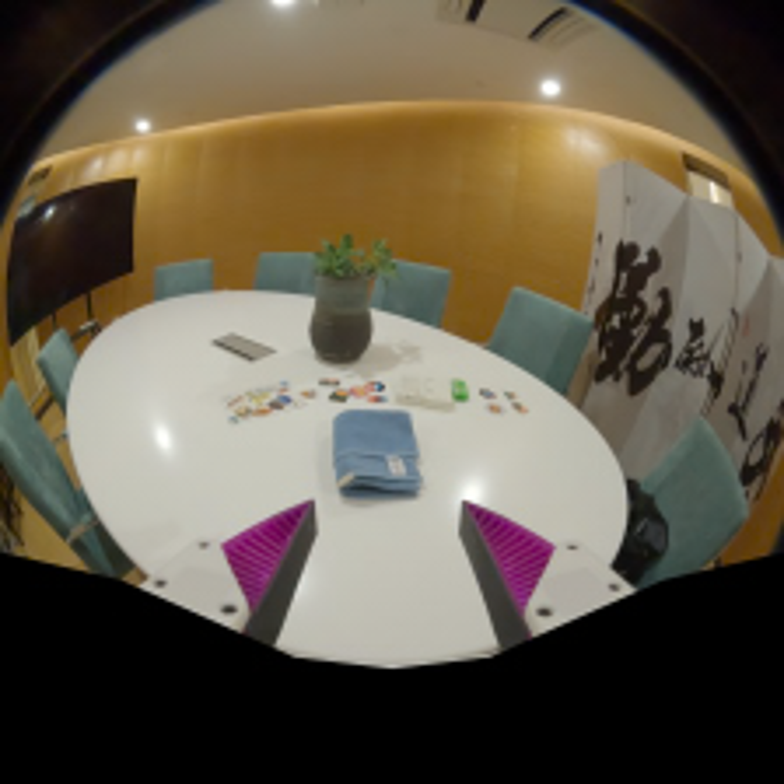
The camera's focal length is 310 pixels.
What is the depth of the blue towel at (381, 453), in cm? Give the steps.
Actual size ≈ 16.6 cm
Opposite edges: (334, 453), (418, 453)
Apparent size = 418 - 334 = 84 px
Distance from the camera = focal length · actual size / apparent size = 310 · 16.6 / 84 = 61.3 cm
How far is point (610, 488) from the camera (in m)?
0.569
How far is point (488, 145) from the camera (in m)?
2.008
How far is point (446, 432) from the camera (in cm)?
72.0
